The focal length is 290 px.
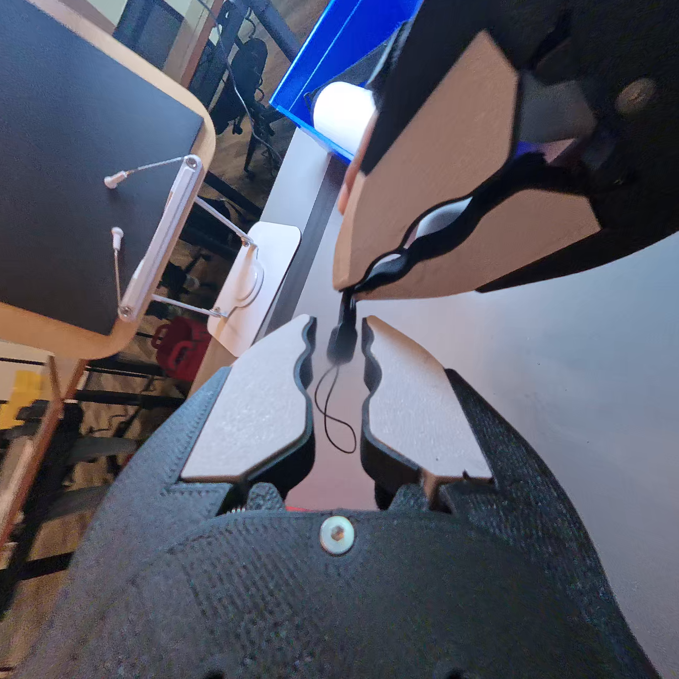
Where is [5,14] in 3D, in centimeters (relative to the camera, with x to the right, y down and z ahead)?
(-31.6, -30.7, 26.9)

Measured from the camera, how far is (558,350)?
20.5 centimetres

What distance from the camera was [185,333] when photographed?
1.867m

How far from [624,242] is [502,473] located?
0.267ft

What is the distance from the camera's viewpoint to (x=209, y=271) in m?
2.329

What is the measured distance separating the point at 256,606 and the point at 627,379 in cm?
23.7

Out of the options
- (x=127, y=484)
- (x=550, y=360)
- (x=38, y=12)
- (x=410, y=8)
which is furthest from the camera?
(x=410, y=8)

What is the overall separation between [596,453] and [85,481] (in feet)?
13.104

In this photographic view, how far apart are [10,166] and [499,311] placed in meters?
0.490

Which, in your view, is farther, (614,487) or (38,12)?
(38,12)

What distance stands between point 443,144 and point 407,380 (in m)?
0.067

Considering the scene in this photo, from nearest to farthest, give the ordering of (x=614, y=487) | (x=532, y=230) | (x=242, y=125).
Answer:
(x=532, y=230) → (x=614, y=487) → (x=242, y=125)

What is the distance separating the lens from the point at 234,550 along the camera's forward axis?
0.048 meters

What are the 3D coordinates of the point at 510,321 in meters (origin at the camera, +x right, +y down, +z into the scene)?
(0.136, -0.014, 0.229)

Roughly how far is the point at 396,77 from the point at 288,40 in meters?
0.662

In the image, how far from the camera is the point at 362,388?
299mm

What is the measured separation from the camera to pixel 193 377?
167.9 cm

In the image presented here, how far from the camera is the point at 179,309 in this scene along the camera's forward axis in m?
2.176

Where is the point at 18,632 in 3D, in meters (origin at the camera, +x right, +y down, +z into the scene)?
(-3.216, 2.925, 2.862)

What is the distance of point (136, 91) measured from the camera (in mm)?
314

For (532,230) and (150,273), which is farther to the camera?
(150,273)

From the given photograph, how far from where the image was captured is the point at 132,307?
0.334 metres

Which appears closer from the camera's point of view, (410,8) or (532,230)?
(532,230)
